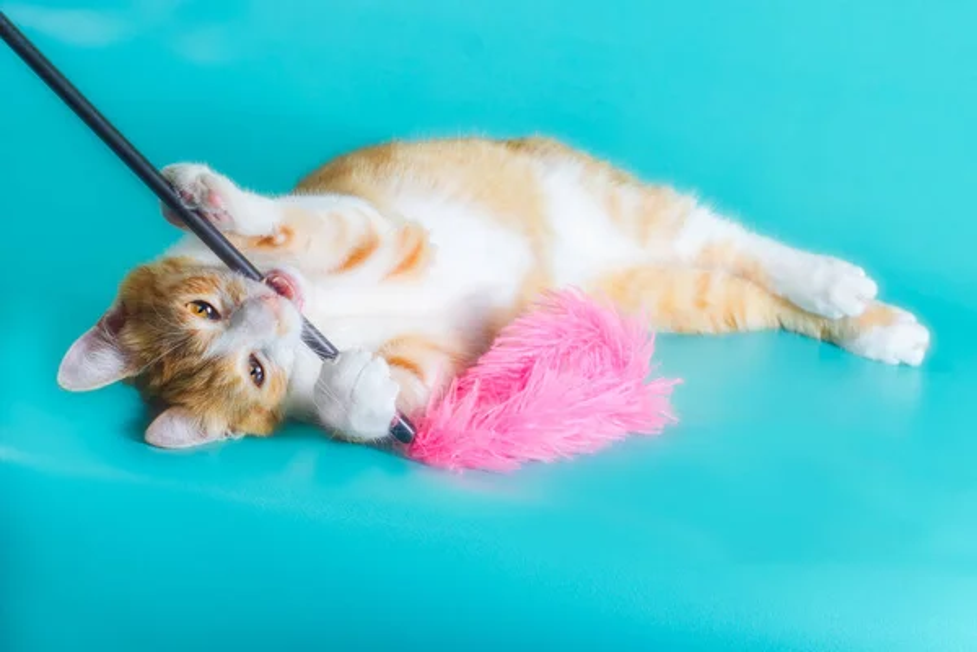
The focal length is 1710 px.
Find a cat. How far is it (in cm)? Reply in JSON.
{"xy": [437, 281], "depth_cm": 100.0}
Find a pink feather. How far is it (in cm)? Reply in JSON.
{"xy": [547, 392], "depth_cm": 92.1}
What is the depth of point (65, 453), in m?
0.871
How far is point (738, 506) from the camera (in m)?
0.853
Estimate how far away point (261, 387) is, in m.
0.914
